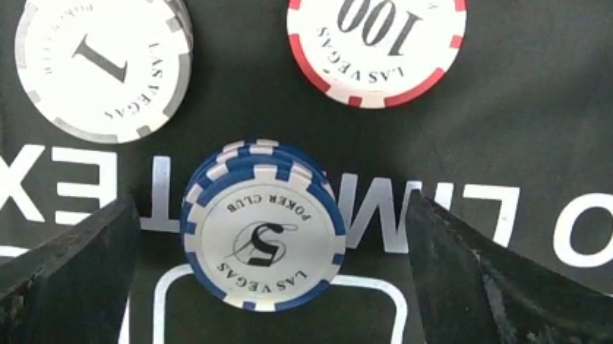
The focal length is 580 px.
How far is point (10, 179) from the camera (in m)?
0.149
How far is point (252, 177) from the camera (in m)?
0.136
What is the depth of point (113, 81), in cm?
13.2
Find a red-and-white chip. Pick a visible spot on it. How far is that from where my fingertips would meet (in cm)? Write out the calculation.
Where the fingertips would meet: at (271, 211), depth: about 14.9 cm
Red-and-white chip: at (376, 8), depth: about 12.7 cm
Ahead = object depth - fingertip depth = 12.7 - 14.9 = -2.2 cm
Right of the fingertips: about 2.4 cm
Down from the fingertips: about -4.8 cm
Total distance = sqrt(ahead^2 + right^2 + down^2) = sqrt((-2.2)^2 + 2.4^2 + (-4.8)^2) = 5.8 cm
